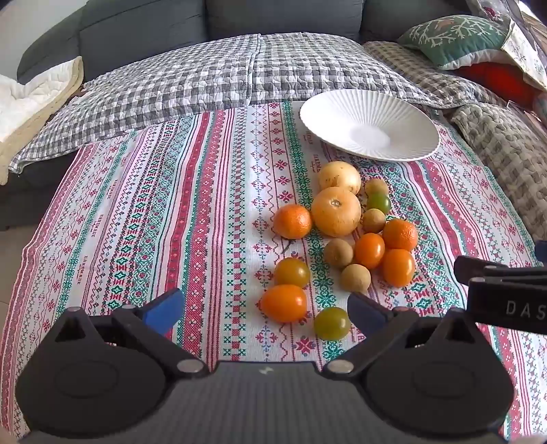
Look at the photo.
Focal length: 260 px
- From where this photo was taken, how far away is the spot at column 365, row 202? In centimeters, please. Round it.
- Maybe 28 cm.
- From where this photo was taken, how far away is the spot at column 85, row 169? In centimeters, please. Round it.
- Maybe 40 cm.
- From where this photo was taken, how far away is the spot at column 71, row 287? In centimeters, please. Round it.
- Maybe 25 cm.
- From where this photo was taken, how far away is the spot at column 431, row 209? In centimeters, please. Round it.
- Maybe 26 cm.
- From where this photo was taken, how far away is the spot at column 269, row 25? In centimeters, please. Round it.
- Maybe 66 cm.
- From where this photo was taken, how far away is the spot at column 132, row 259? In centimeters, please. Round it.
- Maybe 26 cm.
